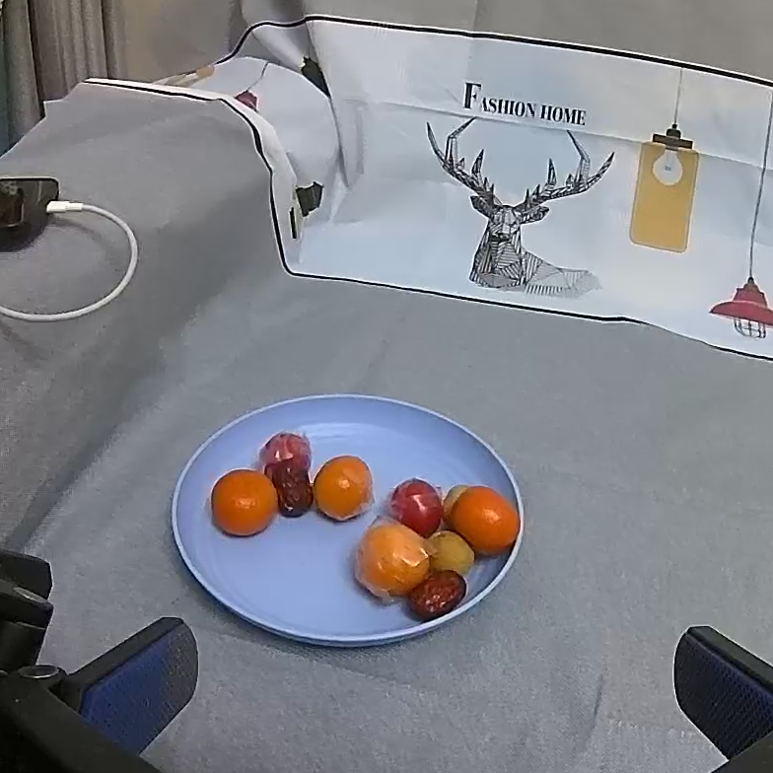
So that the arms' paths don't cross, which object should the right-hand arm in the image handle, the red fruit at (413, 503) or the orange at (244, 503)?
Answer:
The red fruit
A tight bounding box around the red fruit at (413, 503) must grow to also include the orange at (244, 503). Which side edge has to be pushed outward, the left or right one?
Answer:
Left
